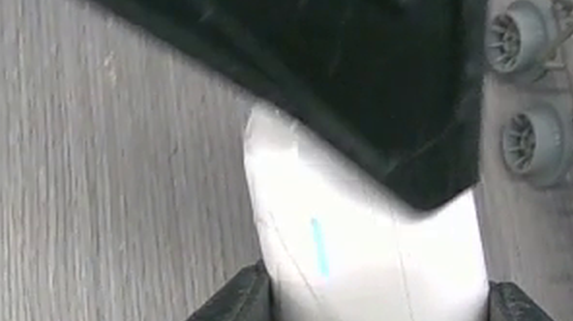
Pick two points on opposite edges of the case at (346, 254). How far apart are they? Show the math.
True span ≈ 3.8 cm
Edge pixels: (267, 269), (478, 229)
Span in pixels = √((478 - 267)² + (269 - 229)²) = 215 px
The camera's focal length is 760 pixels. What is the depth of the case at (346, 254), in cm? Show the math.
Distance = focal length × true span / span in pixels = 760 × 3.8 / 215 = 13.4 cm
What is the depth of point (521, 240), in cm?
32.2
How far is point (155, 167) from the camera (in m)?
0.282
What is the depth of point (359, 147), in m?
0.111
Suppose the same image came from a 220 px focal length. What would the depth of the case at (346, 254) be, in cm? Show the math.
Distance = focal length × true span / span in pixels = 220 × 3.8 / 215 = 3.9 cm
